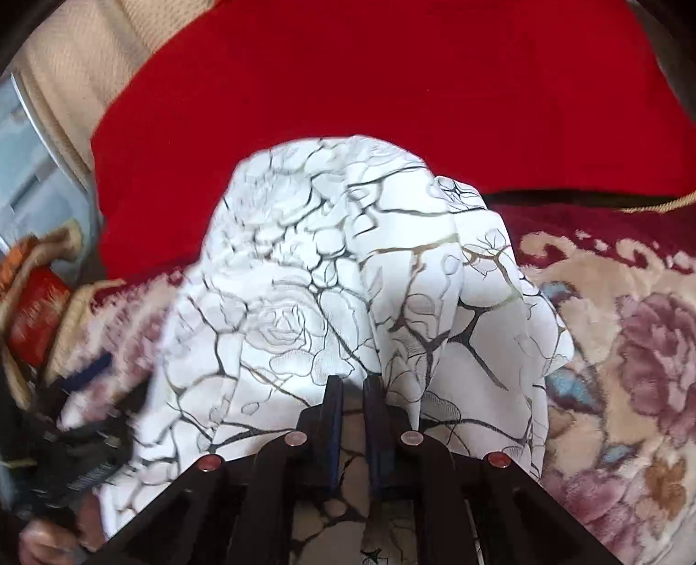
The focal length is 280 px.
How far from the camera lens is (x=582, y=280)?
0.170m

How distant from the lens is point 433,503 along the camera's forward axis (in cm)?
4.7

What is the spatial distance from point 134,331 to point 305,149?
397 mm

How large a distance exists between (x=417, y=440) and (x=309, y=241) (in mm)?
117

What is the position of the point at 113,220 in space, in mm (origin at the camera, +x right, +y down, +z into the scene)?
(-654, -194, 578)

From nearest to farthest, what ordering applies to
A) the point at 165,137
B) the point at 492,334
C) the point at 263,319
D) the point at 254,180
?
the point at 492,334 → the point at 263,319 → the point at 254,180 → the point at 165,137

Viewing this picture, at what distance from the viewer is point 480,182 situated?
0.282 metres

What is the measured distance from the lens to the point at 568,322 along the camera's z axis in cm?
15.5

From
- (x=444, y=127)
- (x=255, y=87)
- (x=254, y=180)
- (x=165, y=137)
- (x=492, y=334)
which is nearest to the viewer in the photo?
(x=492, y=334)

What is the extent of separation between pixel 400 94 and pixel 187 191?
1.292 feet

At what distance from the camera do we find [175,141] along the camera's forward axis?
436mm

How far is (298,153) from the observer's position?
177 mm

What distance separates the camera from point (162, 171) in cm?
46.3

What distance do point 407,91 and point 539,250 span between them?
23.4 centimetres

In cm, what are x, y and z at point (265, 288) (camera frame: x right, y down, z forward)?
(-4.6, 0.3, 15.3)

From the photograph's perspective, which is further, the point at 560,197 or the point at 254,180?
the point at 560,197

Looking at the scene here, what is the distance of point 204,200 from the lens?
433 millimetres

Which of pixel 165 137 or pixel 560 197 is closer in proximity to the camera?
pixel 560 197

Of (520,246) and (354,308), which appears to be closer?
(354,308)

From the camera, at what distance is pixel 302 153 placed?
175mm

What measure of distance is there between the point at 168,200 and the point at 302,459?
57.2 cm

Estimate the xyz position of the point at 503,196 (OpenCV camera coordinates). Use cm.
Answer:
(17.2, -9.9, 27.1)

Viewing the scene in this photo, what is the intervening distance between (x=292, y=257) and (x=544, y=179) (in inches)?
11.37
